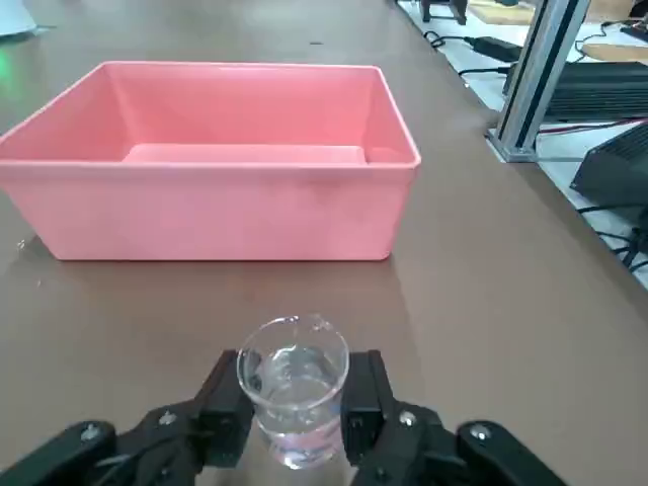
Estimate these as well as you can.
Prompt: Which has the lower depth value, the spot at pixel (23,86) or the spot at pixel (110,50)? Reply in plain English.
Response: For the spot at pixel (23,86) versus the spot at pixel (110,50), closer to the camera is the spot at pixel (23,86).

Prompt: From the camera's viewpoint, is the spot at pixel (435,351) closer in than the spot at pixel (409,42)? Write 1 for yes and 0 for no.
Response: 1

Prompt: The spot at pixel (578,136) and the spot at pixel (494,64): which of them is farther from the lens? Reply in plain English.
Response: Of the spot at pixel (578,136) and the spot at pixel (494,64), the one with the larger depth is the spot at pixel (494,64).

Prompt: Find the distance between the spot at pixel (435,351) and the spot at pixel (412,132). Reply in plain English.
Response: As the crow flies, the spot at pixel (435,351) to the spot at pixel (412,132) is 14.8 inches.

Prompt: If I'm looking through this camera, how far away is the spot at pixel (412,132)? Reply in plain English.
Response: Measured from the camera, the spot at pixel (412,132) is 22.4 inches away.

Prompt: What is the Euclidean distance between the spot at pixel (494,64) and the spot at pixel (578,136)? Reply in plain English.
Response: A string stretched from the spot at pixel (494,64) to the spot at pixel (578,136) would measure 13.5 inches.

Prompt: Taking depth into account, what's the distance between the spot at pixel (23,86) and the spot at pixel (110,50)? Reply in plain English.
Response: The estimated distance from the spot at pixel (110,50) to the spot at pixel (23,86) is 9.5 inches.

